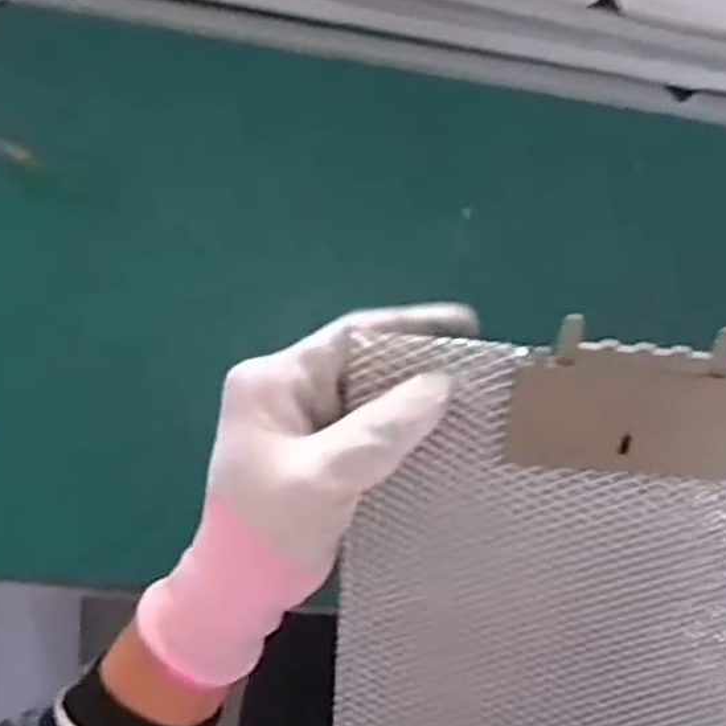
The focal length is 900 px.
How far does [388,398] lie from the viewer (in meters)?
0.303

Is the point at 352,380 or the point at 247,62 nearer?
the point at 352,380

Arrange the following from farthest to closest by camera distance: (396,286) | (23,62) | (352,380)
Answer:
(396,286)
(23,62)
(352,380)

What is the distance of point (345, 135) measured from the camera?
0.638 meters

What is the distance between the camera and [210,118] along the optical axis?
623mm

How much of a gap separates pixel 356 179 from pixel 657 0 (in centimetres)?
23.7

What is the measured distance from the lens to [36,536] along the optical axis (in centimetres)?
55.7

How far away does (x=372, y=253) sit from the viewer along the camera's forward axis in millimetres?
654

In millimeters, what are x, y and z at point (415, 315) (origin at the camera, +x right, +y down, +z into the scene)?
(19, -16, 318)

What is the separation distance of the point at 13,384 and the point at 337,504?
341 mm

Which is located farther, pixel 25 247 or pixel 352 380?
pixel 25 247

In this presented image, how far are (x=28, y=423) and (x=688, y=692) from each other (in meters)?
0.418

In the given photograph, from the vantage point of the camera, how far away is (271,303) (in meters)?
0.650

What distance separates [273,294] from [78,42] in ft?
0.642

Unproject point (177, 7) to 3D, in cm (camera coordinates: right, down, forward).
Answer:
(-10.5, -20.1, 54.3)

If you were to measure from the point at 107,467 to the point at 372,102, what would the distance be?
0.996ft

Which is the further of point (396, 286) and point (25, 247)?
point (396, 286)

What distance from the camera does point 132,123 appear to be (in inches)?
23.91

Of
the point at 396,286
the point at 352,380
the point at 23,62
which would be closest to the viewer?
the point at 352,380

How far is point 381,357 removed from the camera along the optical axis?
1.015 ft

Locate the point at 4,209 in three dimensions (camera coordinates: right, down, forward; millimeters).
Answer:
(-218, -91, 571)

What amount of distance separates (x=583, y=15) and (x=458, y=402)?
0.275 metres

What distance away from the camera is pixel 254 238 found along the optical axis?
0.644 m
